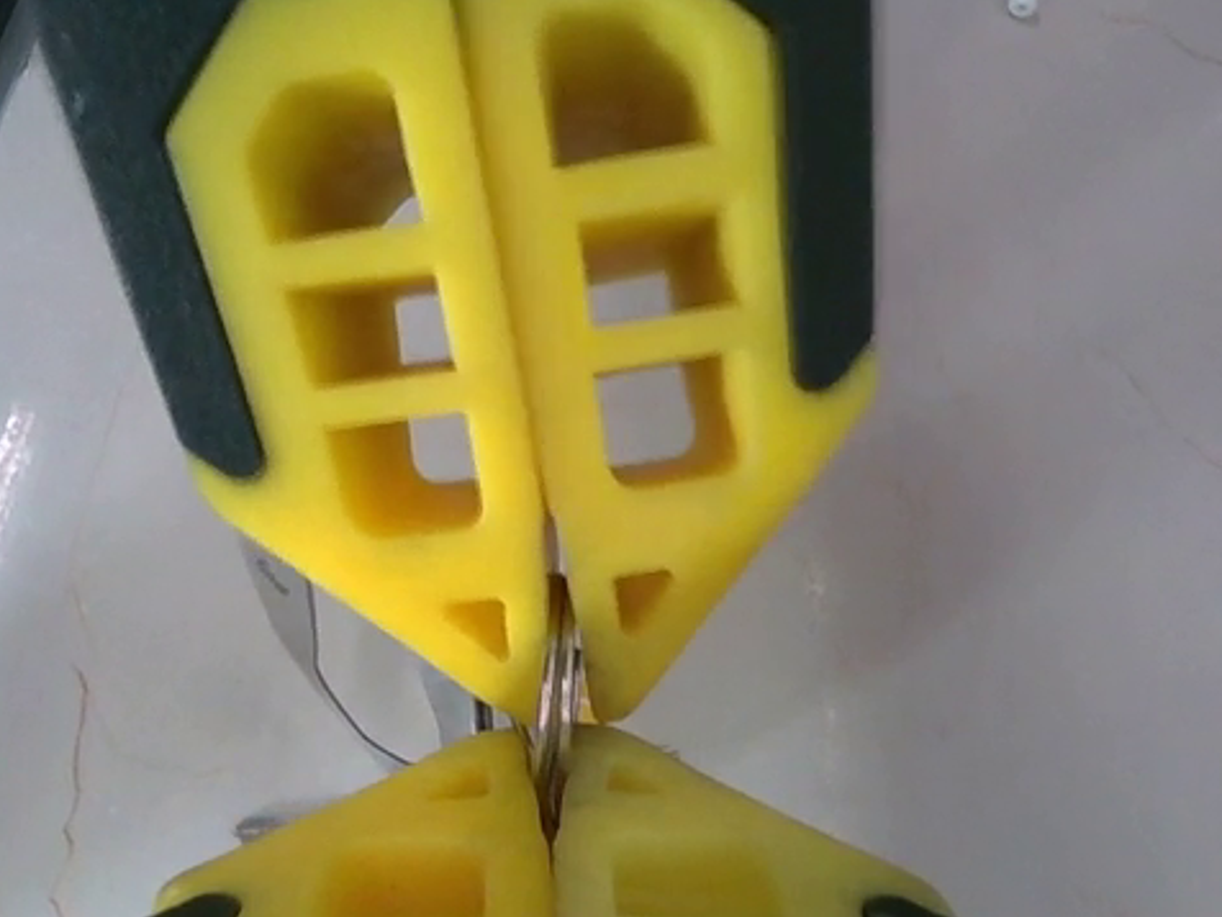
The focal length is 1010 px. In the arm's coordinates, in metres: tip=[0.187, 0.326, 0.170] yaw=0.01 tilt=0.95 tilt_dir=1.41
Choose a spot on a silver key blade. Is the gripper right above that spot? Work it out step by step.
Silver key blade: pixel (306, 643)
Where the gripper would land: (386, 865)
Error right in the picture: about -0.023 m
Error up in the picture: about 0.049 m
Picture right, in the arm's axes = (cos(yaw), sin(yaw)) = (cos(0.01), sin(0.01)) = (1.000, 0.010)
Picture up, in the arm's axes = (-sin(yaw), cos(yaw)) = (-0.010, 1.000)
Move = error right * picture right + error up * picture up = -0.023 * (1.000, 0.010) + 0.049 * (-0.010, 1.000) = (-0.023, 0.049) m
Target = tip + move = (0.187, 0.326) + (-0.023, 0.049) = (0.164, 0.375) m
Distance to move = sqrt((-0.023)^2 + 0.049^2) = 0.054 m
Lined up (within 0.02 m)? 0.054 >= 0.02, so no
